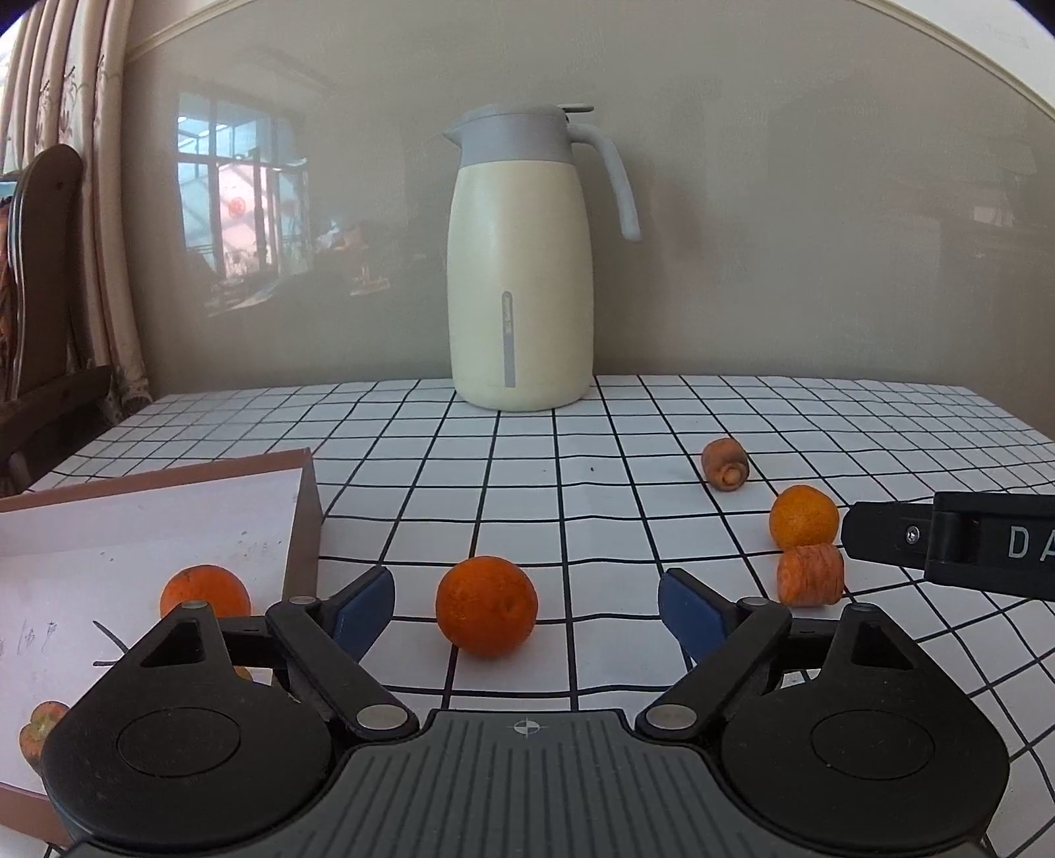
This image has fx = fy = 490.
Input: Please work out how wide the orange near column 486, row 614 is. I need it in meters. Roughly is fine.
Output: roughly 0.04 meters
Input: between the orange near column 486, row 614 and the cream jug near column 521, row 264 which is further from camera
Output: Looks like the cream jug.
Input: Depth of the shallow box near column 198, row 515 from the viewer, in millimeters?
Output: 243 millimeters.
